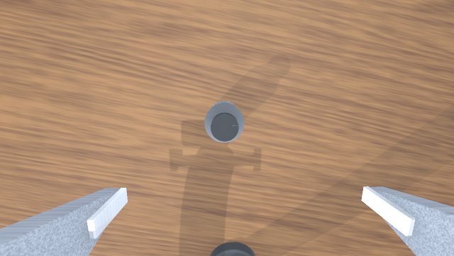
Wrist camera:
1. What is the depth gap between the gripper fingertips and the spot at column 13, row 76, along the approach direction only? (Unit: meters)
Looks like 0.218 meters.
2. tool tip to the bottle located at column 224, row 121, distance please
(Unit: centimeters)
Estimated at 12.1 centimeters.
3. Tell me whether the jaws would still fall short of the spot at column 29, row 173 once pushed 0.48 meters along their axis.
no
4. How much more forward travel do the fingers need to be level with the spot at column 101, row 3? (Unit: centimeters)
Something like 22.0 centimeters.
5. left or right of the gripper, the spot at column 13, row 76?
My answer: left.
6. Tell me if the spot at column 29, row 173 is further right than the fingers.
no
